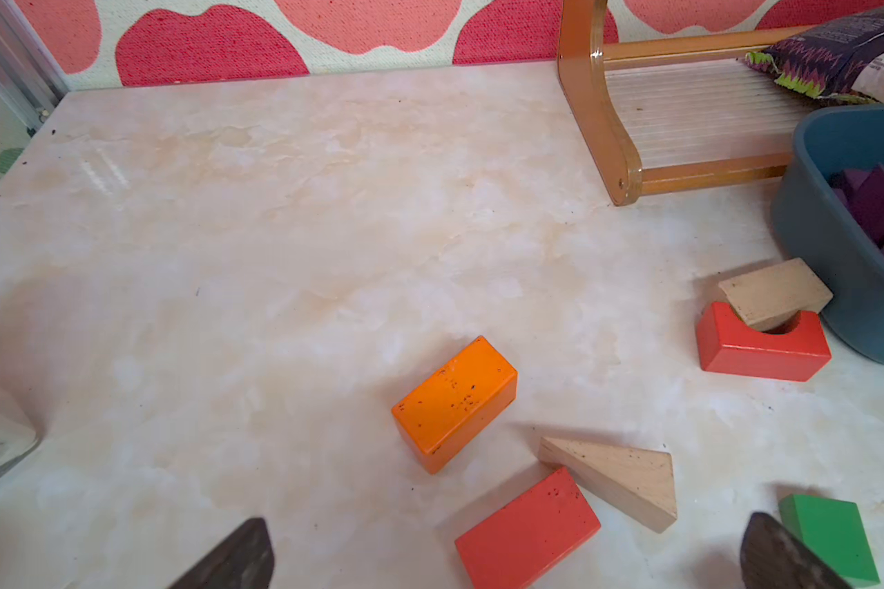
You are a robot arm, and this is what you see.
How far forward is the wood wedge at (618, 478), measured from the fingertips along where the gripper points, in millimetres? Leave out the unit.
83
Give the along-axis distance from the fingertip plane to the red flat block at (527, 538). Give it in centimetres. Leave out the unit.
7.0
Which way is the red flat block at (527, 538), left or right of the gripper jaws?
right
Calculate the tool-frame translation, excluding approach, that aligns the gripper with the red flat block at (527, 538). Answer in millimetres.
right 12; down 102
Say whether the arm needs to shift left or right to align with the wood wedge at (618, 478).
right
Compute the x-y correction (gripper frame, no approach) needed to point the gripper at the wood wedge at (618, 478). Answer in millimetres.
right 52; down 82
